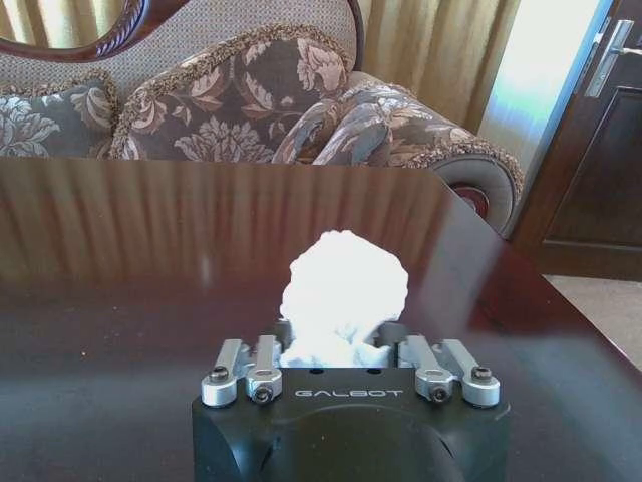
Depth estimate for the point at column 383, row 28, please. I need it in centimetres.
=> 200.5 centimetres or so.
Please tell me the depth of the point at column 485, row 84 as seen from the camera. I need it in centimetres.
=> 223.9 centimetres from the camera.
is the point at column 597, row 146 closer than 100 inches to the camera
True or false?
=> true
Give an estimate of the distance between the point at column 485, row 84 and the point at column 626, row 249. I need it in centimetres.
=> ~114.6 centimetres
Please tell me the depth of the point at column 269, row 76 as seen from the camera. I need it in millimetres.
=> I'd estimate 1208 millimetres.
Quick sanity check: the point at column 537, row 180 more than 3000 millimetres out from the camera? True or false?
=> false
